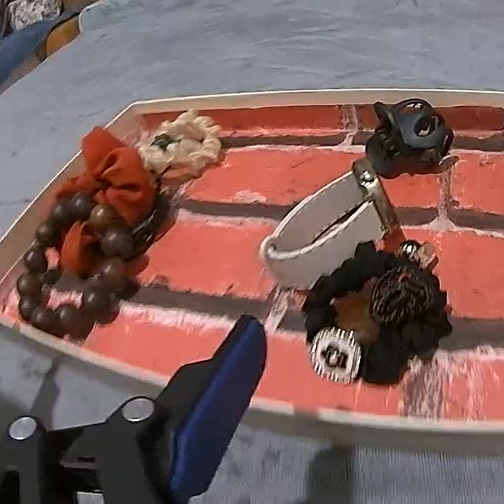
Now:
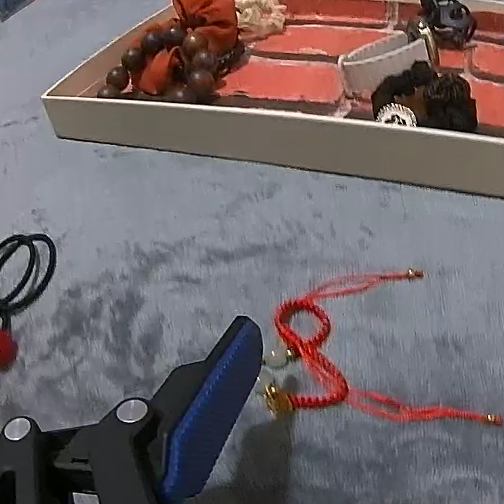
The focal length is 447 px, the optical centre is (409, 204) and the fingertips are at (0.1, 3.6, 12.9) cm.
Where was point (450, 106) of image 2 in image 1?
[408, 325]
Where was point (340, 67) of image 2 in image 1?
[265, 255]
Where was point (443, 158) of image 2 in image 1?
[399, 432]
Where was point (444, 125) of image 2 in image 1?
[400, 362]
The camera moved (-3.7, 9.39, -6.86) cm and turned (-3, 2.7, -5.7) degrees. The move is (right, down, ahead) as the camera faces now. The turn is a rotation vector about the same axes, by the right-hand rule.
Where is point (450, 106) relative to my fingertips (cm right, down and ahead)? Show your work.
In image 1: (408, 325)
Lens distortion: small
Corrected for the turn = (408, 325) rotated by (3, -2.7, 5.7) degrees = (376, 299)
Parallax in y = 299 - 106 = 193 px
Pixels from centre = 299 - 204 = 95 px
Depth = (focal length · move down - pixels from centre · move ahead) / parallax = (447 · 9.39 - 95 · (-6.86)) / 193 = (4197.33 - (-651.7)) / 193 = 4849.03 / 193 = 25.1 cm
Right of the camera = (x - centre x) · depth / focal length = (450 - 409) · 25.1 / 447 = 2.3 cm
Down from the camera = (y - centre y) · depth / focal length = (106 - 204) · 25.1 / 447 = -5.5 cm
Offset = (right, down, depth) - fingertips = (2.3, -5.5, 25.1) - (0.1, 3.6, 12.9) = (2.2, -9.1, 12.2) cm
Between the fingers? no
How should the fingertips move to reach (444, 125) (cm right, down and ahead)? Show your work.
In image 1: (400, 362)
Lens distortion: small
Corrected for the turn = (400, 362) rotated by (3, -2.7, 5.7) degrees = (365, 334)
Parallax in y = 334 - 125 = 209 px
Pixels from centre = 334 - 204 = 130 px
Depth = (focal length · move down - pixels from centre · move ahead) / parallax = (447 · 9.39 - 130 · (-6.86)) / 209 = (4197.33 - (-891.8)) / 209 = 5089.13 / 209 = 24.3 cm
Right of the camera = (x - centre x) · depth / focal length = (444 - 409) · 24.3 / 447 = 1.9 cm
Down from the camera = (y - centre y) · depth / focal length = (125 - 204) · 24.3 / 447 = -4.3 cm
Offset = (right, down, depth) - fingertips = (1.9, -4.3, 24.3) - (0.1, 3.6, 12.9) = (1.8, -7.9, 11.4) cm
Between the fingers? no
